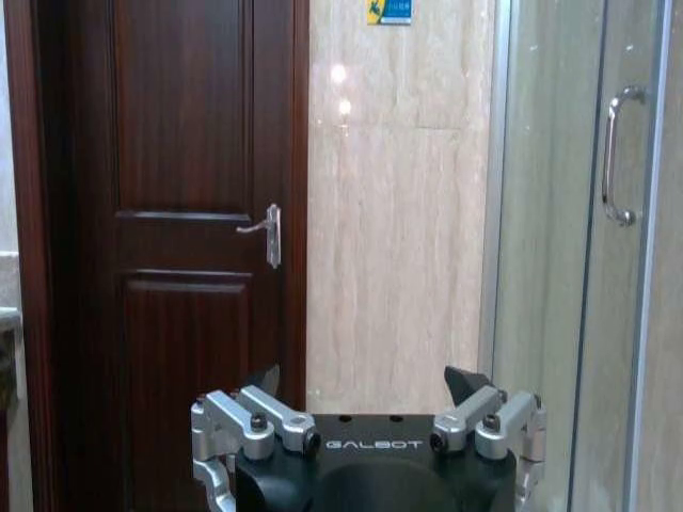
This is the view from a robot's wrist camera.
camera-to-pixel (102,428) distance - 1155 mm
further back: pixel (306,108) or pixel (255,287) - Pixel (255,287)
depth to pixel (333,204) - 988 mm
